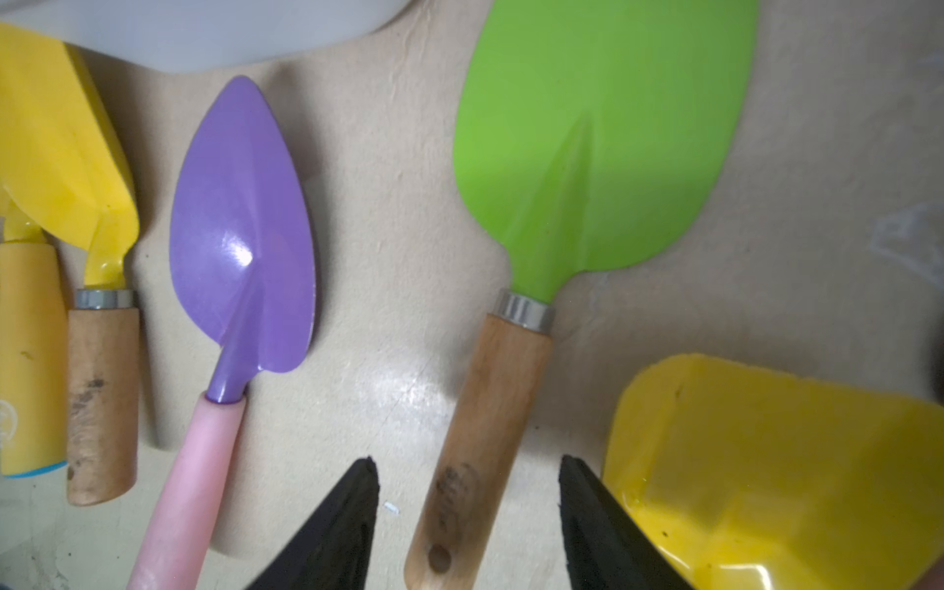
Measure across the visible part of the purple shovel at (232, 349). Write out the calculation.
Physical size ≈ 17.2 cm
Opposite edges: (211, 534), (263, 96)
Size in the image = √((263 − 211)² + (534 − 96)²) = 441 px
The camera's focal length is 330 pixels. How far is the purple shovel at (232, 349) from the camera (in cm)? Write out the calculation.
Depth = focal length × physical size ÷ size in the image = 330 × 17.2 ÷ 441 = 12.9 cm
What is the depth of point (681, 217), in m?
0.094
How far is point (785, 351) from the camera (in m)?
0.095
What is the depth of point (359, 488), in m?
0.084
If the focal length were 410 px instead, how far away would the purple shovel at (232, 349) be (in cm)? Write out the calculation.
Depth = focal length × physical size ÷ size in the image = 410 × 17.2 ÷ 441 = 16.0 cm
